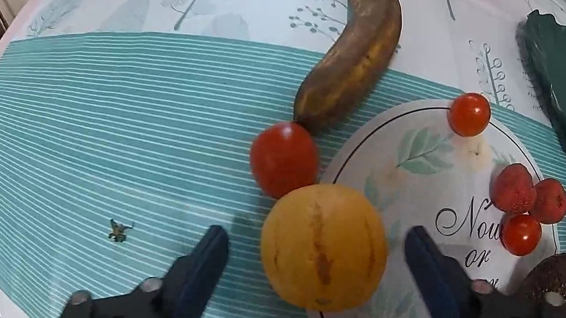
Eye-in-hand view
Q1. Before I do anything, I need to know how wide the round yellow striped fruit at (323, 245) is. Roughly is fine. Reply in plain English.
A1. The breadth of the round yellow striped fruit at (323, 245) is about 4 centimeters.

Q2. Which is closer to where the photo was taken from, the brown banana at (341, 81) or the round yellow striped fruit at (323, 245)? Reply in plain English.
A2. Between the brown banana at (341, 81) and the round yellow striped fruit at (323, 245), the one that comes first in depth is the round yellow striped fruit.

